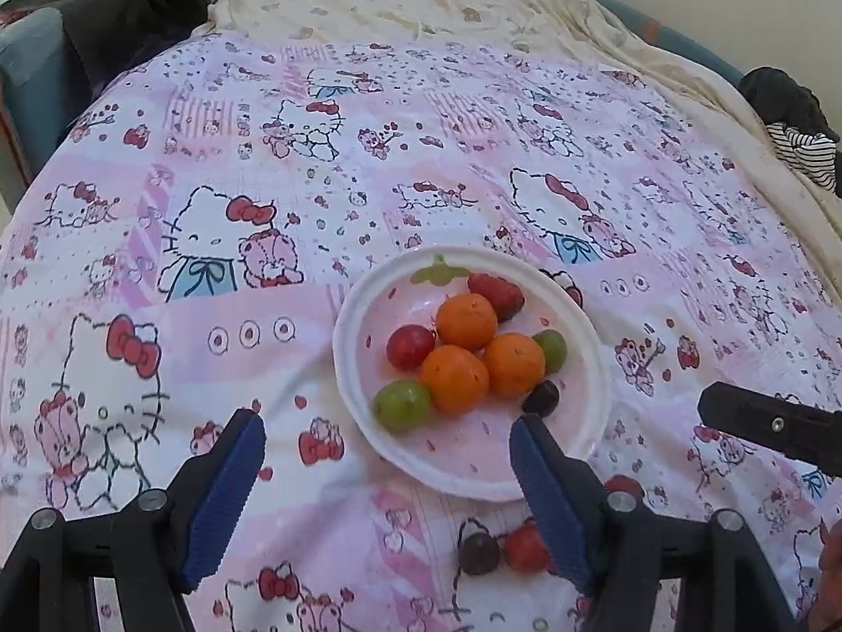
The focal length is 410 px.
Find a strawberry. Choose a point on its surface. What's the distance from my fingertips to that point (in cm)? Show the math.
Where the fingertips would meet: at (384, 418), depth ~ 13.1 cm
Strawberry: at (503, 294), depth ~ 29.5 cm
Ahead = object depth - fingertip depth = 29.5 - 13.1 = 16.4 cm
Right of the fingertips ~ 8.7 cm
Down from the fingertips ~ -4.7 cm
Distance = sqrt(ahead**2 + right**2 + down**2) = sqrt(16.4**2 + 8.7**2 + (-4.7)**2) = 19.2 cm
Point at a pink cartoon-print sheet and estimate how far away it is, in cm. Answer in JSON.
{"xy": [170, 279], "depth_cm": 26.3}
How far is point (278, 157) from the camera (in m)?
0.377
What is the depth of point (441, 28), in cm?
80.9
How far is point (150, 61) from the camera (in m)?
0.383
